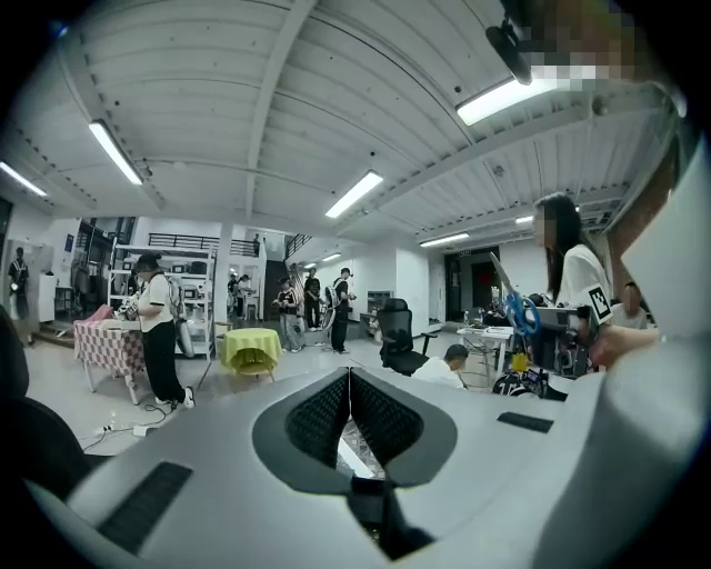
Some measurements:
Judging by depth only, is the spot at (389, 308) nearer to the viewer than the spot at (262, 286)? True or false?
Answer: True.
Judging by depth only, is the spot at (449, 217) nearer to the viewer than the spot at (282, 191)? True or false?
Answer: False.
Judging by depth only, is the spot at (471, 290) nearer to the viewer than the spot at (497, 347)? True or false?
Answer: False.
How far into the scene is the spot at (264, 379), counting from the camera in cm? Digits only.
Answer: 196
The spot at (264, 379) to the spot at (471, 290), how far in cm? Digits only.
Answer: 536
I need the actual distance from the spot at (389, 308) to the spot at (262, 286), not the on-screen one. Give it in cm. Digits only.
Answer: 444
